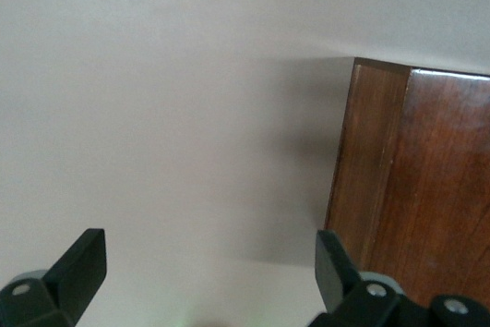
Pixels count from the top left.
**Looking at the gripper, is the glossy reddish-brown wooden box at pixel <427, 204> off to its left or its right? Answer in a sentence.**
The glossy reddish-brown wooden box at pixel <427, 204> is positioned to the gripper's right.

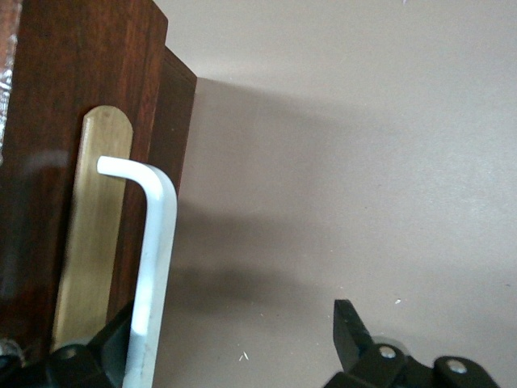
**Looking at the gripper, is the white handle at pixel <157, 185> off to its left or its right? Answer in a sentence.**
The white handle at pixel <157, 185> is positioned to the gripper's left.

